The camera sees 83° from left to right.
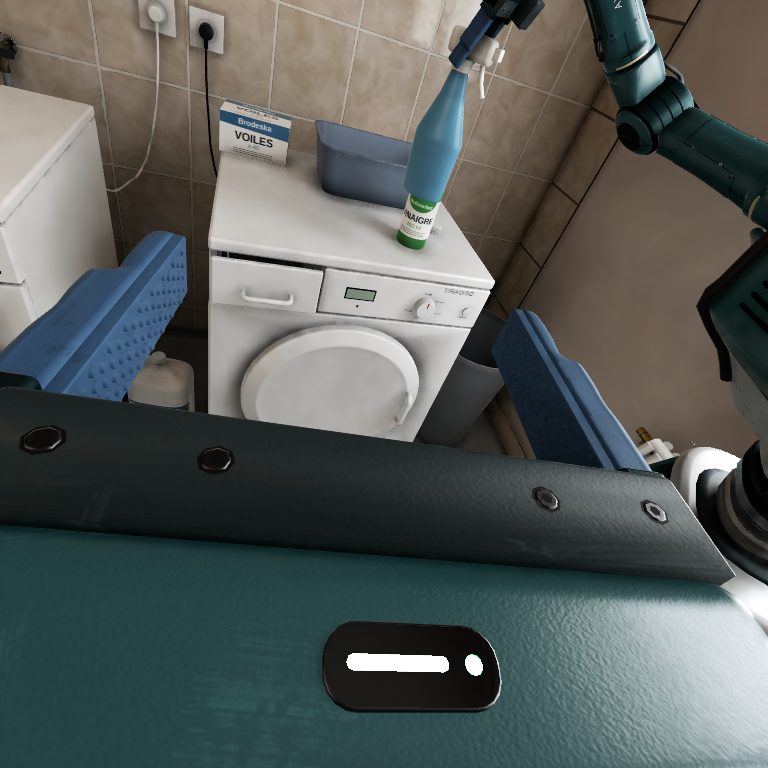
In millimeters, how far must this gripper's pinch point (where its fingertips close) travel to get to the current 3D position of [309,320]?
799

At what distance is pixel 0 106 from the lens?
0.89 metres

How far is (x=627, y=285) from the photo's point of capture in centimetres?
130.1

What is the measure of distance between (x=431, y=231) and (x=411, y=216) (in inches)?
5.83

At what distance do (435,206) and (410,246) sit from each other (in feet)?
0.32

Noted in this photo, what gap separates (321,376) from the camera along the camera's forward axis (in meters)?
1.01

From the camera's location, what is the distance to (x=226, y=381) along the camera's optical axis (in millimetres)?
1004

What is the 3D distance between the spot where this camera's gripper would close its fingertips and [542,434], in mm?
75

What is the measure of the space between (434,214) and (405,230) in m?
0.07

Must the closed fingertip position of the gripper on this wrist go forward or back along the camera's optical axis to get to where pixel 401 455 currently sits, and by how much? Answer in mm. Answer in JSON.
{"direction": "back", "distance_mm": 82}

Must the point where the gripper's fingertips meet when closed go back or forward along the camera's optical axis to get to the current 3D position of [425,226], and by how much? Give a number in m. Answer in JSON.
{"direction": "forward", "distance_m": 0.768}

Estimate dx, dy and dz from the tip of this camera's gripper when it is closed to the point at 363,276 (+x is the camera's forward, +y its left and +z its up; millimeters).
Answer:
(725, 32, 190)

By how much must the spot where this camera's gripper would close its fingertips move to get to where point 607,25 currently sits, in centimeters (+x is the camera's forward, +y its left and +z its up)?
(43.8, -31.6, 46.2)

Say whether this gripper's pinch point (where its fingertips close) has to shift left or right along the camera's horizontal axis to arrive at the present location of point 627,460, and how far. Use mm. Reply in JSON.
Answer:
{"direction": "right", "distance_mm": 68}

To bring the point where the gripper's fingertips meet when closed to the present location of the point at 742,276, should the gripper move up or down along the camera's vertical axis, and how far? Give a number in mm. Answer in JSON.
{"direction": "up", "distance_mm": 72}

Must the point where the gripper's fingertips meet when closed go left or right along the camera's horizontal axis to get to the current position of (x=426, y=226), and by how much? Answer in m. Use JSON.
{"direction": "right", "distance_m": 0.101}

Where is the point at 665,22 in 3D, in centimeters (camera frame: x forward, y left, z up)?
(121.8, -80.0, 102.7)

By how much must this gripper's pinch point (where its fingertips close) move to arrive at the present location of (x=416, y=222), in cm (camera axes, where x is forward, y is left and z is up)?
(75.9, -7.9, 31.3)

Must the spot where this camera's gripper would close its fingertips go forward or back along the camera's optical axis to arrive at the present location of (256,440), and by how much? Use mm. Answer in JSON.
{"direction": "back", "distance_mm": 87}

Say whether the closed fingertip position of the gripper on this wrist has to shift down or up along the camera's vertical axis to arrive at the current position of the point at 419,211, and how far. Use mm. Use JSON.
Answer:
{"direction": "up", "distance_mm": 330}
